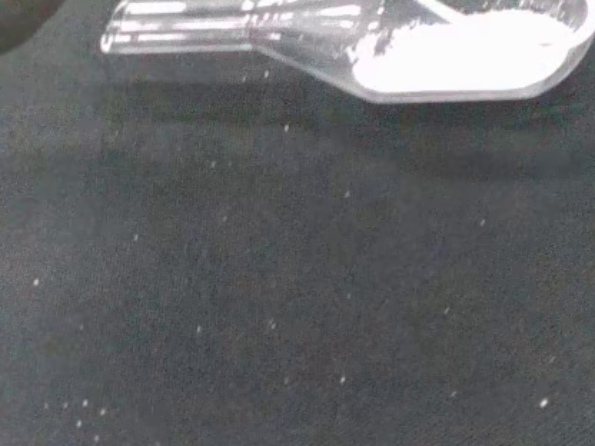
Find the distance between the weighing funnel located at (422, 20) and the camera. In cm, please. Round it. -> 19 cm
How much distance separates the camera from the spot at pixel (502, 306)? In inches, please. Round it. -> 6 in
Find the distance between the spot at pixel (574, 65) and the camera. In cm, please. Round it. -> 18 cm
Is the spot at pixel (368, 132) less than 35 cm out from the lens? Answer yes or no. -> yes
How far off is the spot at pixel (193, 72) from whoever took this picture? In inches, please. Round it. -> 8 in
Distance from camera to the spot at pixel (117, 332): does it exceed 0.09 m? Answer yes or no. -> yes
